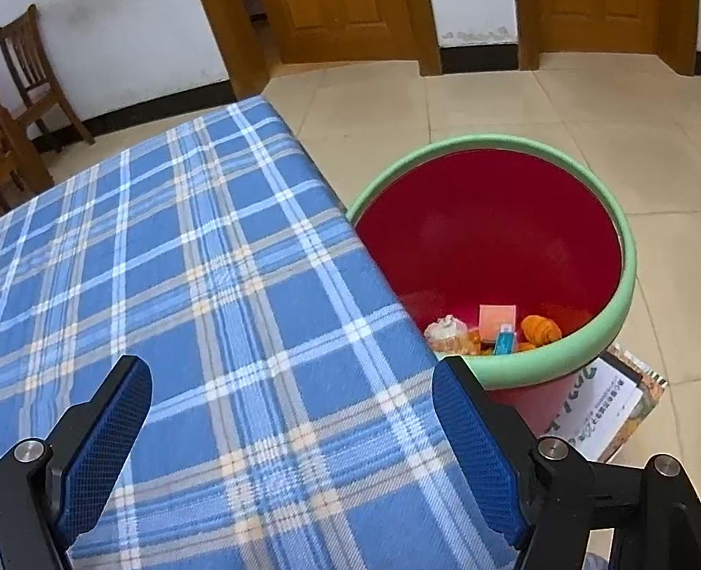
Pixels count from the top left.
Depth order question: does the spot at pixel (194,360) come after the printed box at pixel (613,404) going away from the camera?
No

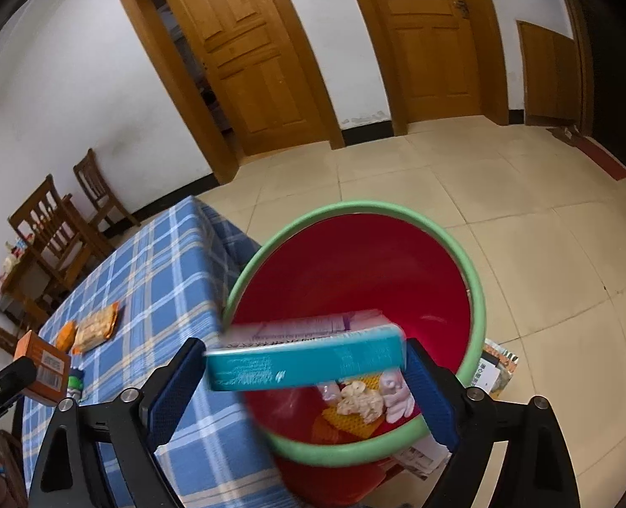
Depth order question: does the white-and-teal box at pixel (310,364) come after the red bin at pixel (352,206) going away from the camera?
No

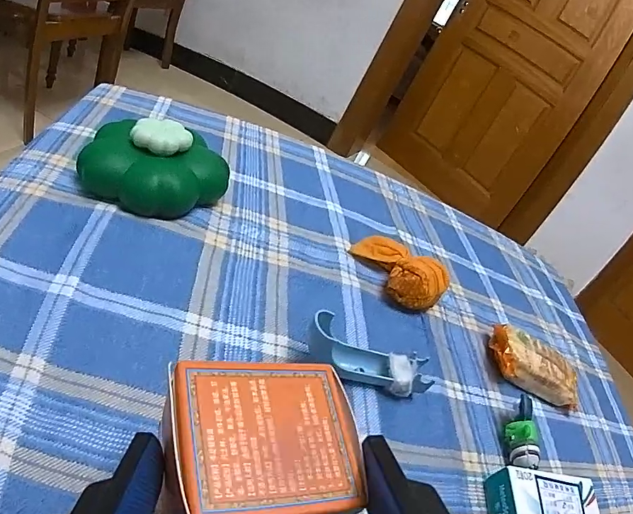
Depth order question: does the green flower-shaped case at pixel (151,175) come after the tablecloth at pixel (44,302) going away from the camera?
Yes

